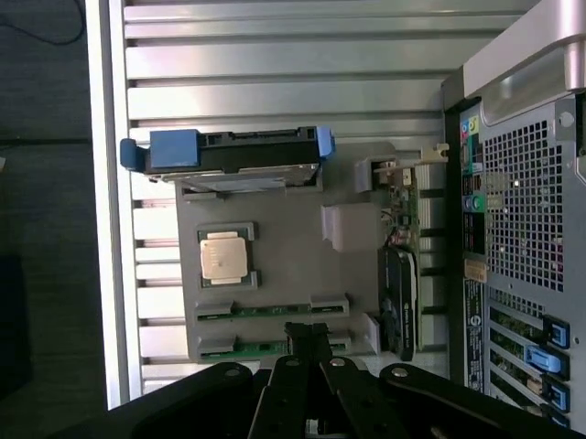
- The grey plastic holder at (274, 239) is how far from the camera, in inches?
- Close to 14.0 in.
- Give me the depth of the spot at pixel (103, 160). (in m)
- Estimated at 0.357 m.
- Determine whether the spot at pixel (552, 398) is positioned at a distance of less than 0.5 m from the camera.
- yep
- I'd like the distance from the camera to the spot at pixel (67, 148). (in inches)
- It's 47.8 in away.
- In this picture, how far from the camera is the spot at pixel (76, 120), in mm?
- Its depth is about 1213 mm.
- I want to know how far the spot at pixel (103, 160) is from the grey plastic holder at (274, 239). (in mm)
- About 188 mm.
